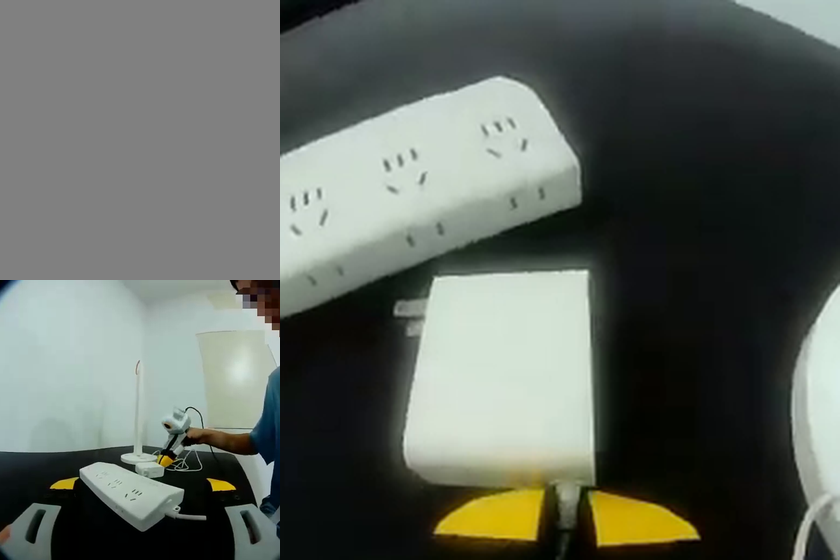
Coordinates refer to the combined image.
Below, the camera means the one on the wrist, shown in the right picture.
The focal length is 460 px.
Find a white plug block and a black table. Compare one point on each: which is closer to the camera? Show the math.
White plug block: at (500, 374), depth ≈ 12.6 cm
Black table: at (780, 148), depth ≈ 22.9 cm
Comparison: 12.6 < 22.9
Answer: white plug block
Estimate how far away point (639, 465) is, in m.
0.129
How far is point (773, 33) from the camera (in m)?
0.355
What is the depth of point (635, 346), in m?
0.156
